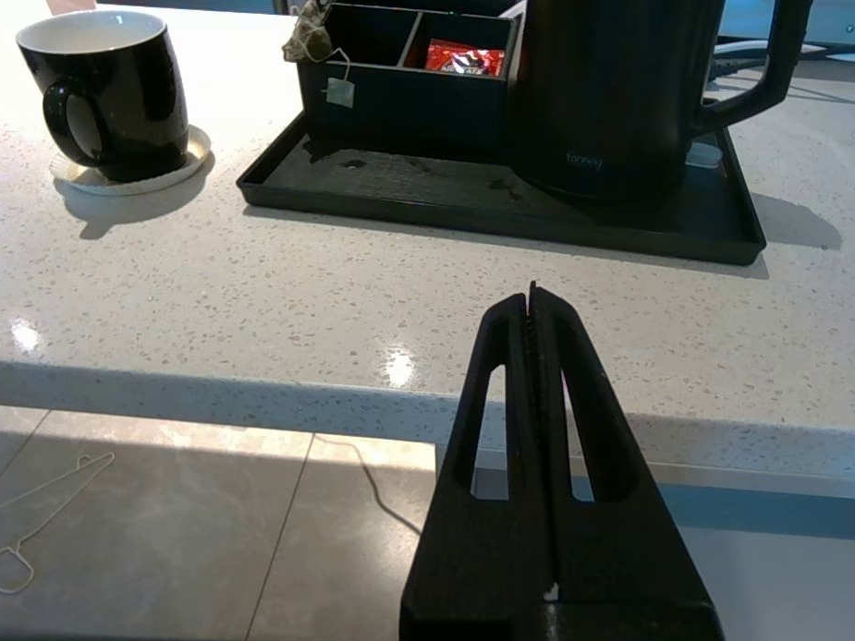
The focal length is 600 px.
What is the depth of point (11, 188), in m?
0.38
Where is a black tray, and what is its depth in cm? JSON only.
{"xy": [319, 174], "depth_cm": 41.2}
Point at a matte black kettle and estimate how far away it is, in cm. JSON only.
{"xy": [611, 114], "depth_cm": 38.0}
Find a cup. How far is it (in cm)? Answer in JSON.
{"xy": [97, 54], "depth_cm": 35.1}
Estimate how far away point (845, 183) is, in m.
0.45
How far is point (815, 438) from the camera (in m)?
0.28
